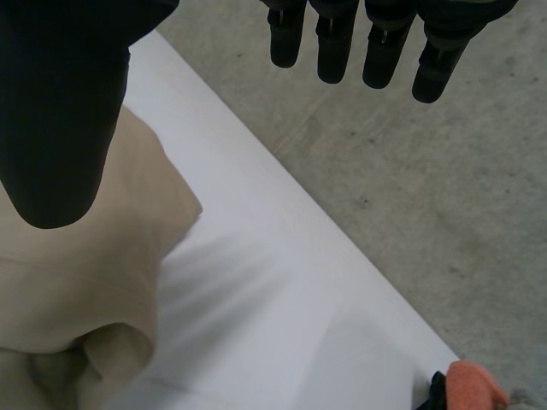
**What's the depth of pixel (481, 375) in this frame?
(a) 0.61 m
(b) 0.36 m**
b

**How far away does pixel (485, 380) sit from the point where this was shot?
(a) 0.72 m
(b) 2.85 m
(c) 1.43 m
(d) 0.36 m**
d

